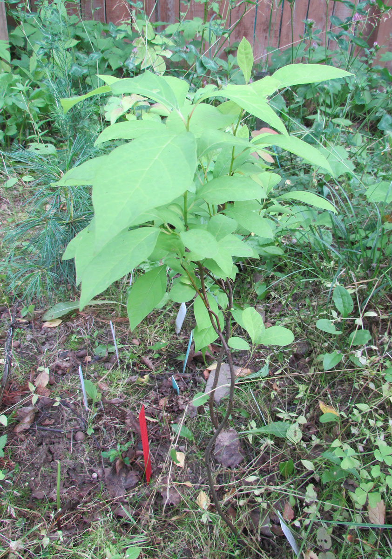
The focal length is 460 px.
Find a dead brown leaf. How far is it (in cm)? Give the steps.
Location: (228, 448)
Opposite edges: (226, 429), (230, 467)
Span in the image = √((230 − 226)² + (467 − 429)²) = 38 px
True span ≈ 7.1 cm
Depth = focal length × true span / span in the image = 460 × 7.1 / 38 = 85.9 cm
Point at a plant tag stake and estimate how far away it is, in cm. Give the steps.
Location: (145, 444)
Opposite edges: (143, 404), (149, 482)
Span in the image = √((149 − 143)² + (482 − 404)²) = 78 px
True span ≈ 12.8 cm
Depth = focal length × true span / span in the image = 460 × 12.8 / 78 = 75.5 cm
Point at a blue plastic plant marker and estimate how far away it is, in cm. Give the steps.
Location: (187, 350)
Opposite edges: (182, 374), (192, 330)
Span in the image = √((192 − 182)² + (374 − 330)²) = 45 px
True span ≈ 9.1 cm
Depth = focal length × true span / span in the image = 460 × 9.1 / 45 = 93.0 cm
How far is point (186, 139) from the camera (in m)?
0.457
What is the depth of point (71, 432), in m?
0.896
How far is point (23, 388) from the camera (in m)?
0.973
